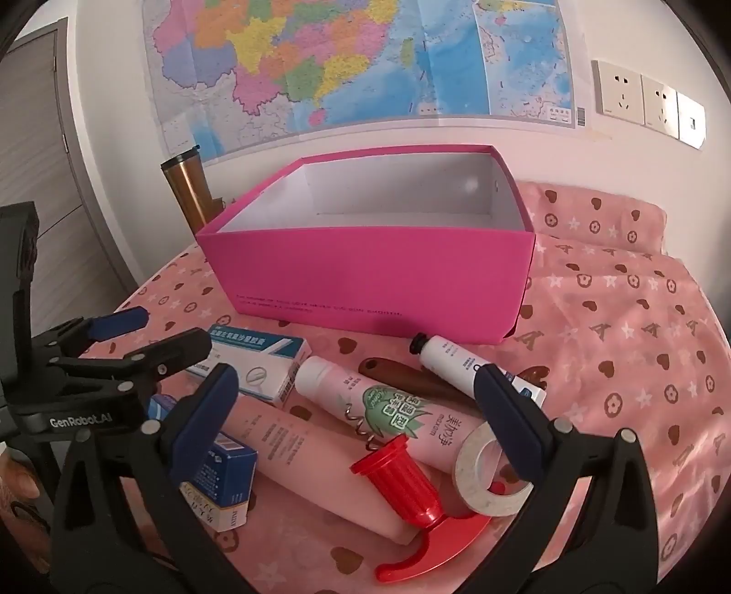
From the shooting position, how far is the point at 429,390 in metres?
0.212

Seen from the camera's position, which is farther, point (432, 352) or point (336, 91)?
point (336, 91)

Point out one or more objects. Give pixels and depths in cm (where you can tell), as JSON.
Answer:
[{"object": "brown wooden handle", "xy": [402, 377], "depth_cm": 22.4}, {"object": "white-teal medicine box", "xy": [261, 361], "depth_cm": 25.1}, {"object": "open pink box", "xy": [366, 274]}, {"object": "tape roll", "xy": [484, 475], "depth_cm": 14.6}, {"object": "red corkscrew", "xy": [411, 494], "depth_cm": 13.3}, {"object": "small white tube", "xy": [462, 366]}]

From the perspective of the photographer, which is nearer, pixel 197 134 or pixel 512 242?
pixel 512 242

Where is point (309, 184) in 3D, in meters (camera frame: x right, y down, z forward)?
(-0.077, -0.174, 0.453)

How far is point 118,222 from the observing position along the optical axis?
3.227 feet

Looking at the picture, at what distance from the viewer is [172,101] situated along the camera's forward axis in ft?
1.574

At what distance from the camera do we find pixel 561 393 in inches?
6.97

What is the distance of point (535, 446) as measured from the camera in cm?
5.8

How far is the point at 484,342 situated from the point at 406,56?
0.388 meters

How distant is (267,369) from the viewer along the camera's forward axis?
24.3 centimetres

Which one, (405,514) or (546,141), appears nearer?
(405,514)

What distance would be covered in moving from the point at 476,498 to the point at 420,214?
0.371 metres

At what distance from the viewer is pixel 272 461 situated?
17.5 centimetres

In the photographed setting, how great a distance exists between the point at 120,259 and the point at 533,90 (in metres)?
1.598

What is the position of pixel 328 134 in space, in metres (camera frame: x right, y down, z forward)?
(-0.045, -0.257, 0.424)

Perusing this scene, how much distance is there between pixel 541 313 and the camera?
252 millimetres

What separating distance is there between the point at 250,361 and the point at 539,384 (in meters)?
0.267
